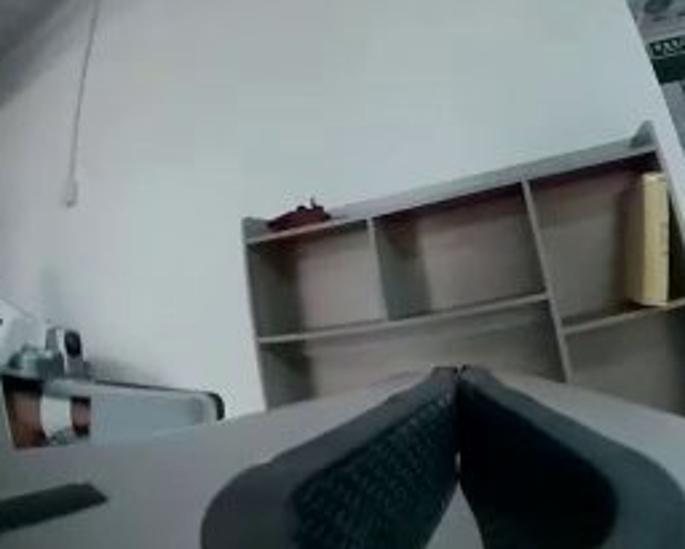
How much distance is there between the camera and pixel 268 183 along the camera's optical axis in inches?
42.29

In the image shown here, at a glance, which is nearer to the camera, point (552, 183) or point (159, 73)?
point (552, 183)

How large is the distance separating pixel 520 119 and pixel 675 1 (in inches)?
119.20

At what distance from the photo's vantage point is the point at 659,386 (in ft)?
2.160

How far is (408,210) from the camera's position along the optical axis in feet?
2.566

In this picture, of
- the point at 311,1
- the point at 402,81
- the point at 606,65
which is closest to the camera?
the point at 606,65

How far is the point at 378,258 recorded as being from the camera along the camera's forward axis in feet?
2.617

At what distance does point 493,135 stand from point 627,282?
1.391ft

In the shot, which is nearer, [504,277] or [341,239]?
[504,277]

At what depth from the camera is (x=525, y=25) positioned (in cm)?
75.2

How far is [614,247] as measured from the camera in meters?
0.697

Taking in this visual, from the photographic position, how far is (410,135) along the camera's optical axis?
0.891 metres

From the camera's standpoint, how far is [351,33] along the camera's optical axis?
96.5cm

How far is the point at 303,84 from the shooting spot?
103.0cm

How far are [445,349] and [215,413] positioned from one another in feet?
2.212

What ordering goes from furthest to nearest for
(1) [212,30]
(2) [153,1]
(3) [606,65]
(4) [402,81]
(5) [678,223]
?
(2) [153,1] → (1) [212,30] → (4) [402,81] → (3) [606,65] → (5) [678,223]

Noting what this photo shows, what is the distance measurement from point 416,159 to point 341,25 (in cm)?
46.2

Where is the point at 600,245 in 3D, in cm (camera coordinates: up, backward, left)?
(3.9, -70.9, -51.3)

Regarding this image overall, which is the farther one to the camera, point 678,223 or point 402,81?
point 402,81

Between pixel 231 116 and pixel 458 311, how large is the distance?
2.828ft

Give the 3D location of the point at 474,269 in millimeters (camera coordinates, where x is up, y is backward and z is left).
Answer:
(5, -832, -276)

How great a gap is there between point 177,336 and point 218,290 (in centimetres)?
21.0

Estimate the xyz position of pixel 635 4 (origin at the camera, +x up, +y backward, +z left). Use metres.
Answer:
(1.736, -1.784, -1.877)
